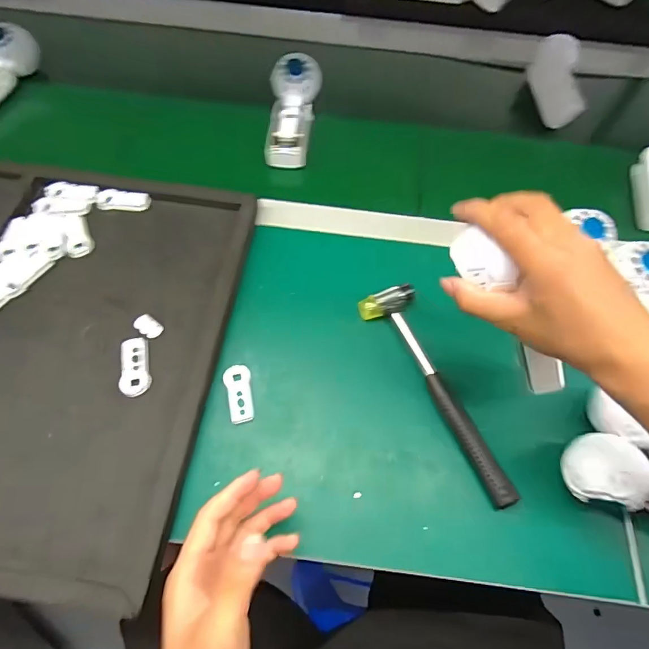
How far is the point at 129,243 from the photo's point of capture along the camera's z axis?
1.573 ft

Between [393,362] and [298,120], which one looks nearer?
[393,362]

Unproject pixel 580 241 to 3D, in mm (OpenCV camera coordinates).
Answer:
(160, -52, 264)

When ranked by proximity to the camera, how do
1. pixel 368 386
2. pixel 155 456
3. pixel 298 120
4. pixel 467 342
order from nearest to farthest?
pixel 155 456 → pixel 368 386 → pixel 467 342 → pixel 298 120

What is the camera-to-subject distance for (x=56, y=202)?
49.4 cm

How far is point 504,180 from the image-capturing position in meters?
0.673

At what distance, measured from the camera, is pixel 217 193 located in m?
0.524

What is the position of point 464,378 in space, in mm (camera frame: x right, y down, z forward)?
(169, 65, 509)

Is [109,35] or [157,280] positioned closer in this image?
[157,280]

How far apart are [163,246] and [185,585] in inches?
13.50

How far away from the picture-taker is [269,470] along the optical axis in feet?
1.288

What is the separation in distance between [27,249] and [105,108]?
1.361 ft

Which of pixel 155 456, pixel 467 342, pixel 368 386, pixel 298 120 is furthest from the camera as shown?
pixel 298 120

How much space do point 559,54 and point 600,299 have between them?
535 millimetres

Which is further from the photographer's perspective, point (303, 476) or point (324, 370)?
point (324, 370)

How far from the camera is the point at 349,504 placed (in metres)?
0.386

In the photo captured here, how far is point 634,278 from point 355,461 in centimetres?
34.6

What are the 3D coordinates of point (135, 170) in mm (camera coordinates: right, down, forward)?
(-379, -309, 847)

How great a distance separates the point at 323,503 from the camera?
1.265 ft

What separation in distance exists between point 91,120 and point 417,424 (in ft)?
2.459

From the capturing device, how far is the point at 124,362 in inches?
16.24

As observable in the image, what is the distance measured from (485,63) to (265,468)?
74.8 cm

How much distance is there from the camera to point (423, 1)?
0.712 m
